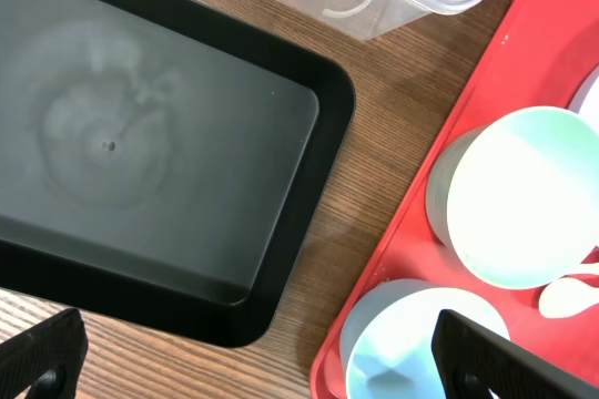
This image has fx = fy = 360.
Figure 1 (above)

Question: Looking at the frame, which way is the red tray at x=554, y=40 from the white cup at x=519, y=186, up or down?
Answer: Up

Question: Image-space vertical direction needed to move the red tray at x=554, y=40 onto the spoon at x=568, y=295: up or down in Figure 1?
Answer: Down

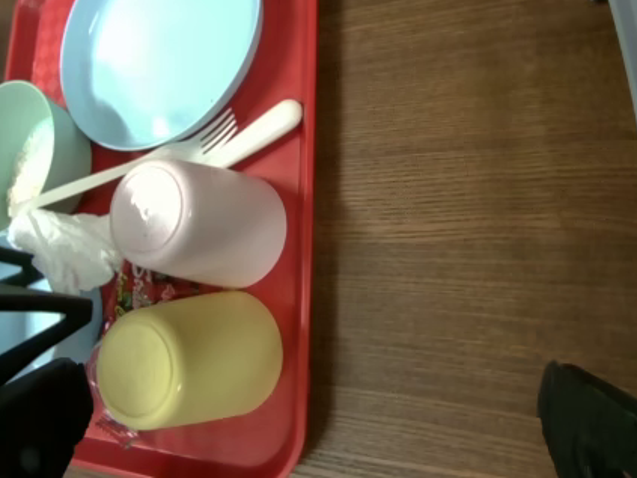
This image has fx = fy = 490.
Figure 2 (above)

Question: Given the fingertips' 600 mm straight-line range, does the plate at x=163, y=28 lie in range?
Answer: Yes

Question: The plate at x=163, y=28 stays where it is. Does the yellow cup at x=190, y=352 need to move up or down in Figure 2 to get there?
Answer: Up

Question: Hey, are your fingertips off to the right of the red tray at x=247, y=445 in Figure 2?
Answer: Yes

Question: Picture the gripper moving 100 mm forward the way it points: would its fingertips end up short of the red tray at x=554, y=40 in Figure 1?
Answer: Yes

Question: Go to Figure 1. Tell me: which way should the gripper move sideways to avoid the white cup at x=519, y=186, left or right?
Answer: Left

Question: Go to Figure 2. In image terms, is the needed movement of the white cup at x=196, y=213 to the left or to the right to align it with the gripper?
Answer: Right

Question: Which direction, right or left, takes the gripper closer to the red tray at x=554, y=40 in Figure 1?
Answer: Right

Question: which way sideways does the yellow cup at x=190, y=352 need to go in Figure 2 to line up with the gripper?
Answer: Right

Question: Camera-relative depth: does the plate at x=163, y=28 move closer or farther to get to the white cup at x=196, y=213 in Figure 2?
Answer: Closer

